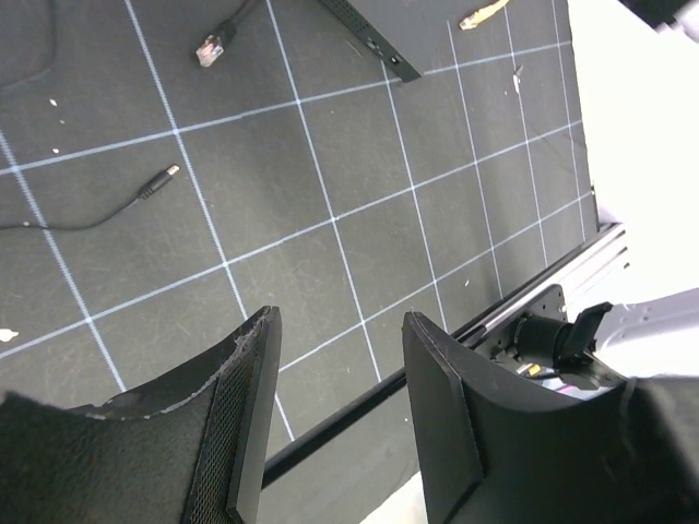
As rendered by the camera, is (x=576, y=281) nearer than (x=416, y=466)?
No

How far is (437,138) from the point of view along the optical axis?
1.533 ft

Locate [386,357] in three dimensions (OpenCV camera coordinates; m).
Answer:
(0.037, 0.098, 0.452)

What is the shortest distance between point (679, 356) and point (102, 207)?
18.80 inches

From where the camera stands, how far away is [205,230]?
339 mm

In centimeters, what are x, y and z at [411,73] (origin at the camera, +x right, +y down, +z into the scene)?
(6.0, -18.8, 42.1)

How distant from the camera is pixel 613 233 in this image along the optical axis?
27.50 inches

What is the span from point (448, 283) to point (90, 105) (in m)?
0.380

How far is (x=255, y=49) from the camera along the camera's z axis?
348 mm

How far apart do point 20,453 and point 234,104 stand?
0.346 metres

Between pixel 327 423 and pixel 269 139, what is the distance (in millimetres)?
271

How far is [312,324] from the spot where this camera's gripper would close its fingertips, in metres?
0.256

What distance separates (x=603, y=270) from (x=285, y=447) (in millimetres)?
574

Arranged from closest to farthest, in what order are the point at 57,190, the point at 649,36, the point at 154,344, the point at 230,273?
the point at 57,190
the point at 154,344
the point at 230,273
the point at 649,36

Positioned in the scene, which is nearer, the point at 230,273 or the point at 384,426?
the point at 230,273

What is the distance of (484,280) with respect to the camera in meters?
0.530

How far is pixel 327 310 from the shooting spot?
0.408 m

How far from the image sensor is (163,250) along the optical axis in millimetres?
323

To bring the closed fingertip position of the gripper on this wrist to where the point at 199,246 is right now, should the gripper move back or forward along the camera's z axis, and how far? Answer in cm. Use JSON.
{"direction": "forward", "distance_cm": 18.8}

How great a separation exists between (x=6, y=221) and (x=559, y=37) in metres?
0.654

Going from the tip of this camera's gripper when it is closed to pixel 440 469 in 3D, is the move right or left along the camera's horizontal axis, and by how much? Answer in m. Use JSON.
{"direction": "right", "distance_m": 0.023}

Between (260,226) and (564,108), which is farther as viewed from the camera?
(564,108)

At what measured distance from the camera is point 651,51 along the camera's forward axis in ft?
1.876

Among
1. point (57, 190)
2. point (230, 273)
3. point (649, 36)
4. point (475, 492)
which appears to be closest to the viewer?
point (475, 492)

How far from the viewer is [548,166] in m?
0.586

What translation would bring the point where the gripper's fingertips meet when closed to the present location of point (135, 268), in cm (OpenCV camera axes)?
(-15.4, -1.6, 16.4)

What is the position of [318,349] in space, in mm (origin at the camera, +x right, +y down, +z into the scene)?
(-31, 81, 406)
